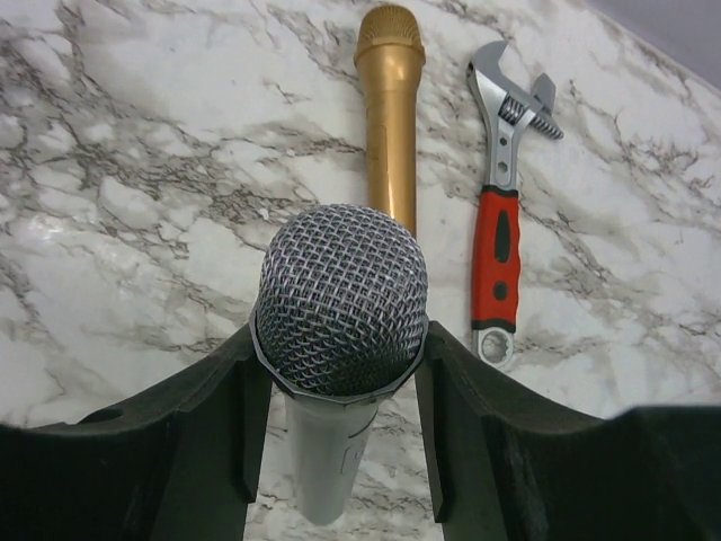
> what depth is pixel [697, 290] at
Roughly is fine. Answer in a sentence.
From the viewpoint of this photo, pixel [697, 290] is 39 cm away.
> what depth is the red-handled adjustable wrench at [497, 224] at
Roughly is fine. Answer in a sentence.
From the viewpoint of this photo, the red-handled adjustable wrench at [497, 224] is 33 cm away.
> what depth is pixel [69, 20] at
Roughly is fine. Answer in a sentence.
From the viewpoint of this photo, pixel [69, 20] is 28 cm away.
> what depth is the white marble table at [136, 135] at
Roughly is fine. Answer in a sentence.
From the viewpoint of this photo, the white marble table at [136, 135] is 28 cm away.
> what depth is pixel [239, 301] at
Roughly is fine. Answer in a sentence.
From the viewpoint of this photo, pixel [239, 301] is 29 cm away.
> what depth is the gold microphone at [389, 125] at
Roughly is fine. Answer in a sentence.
From the viewpoint of this photo, the gold microphone at [389, 125] is 29 cm away.
